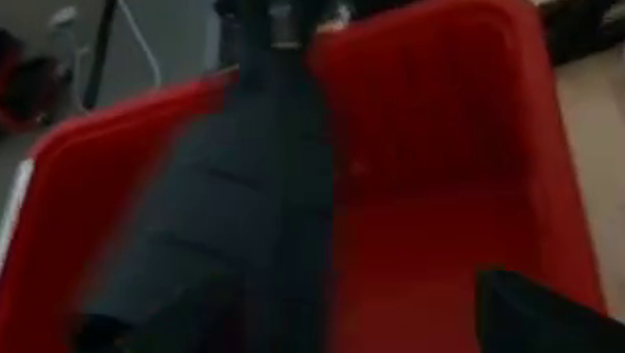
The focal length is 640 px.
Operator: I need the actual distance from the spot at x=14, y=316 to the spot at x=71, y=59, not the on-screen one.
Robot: 239.2 cm
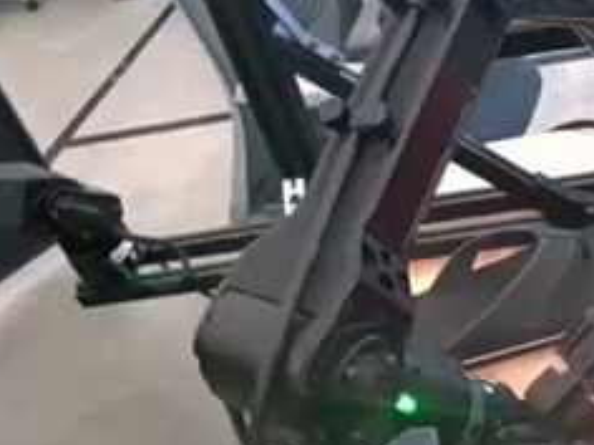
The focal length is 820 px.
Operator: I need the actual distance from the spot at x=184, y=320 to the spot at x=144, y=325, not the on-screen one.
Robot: 12.7 cm
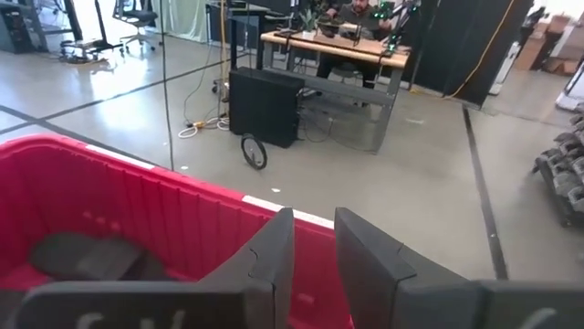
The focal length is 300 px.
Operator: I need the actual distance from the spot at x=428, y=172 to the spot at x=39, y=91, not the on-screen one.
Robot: 386.7 cm
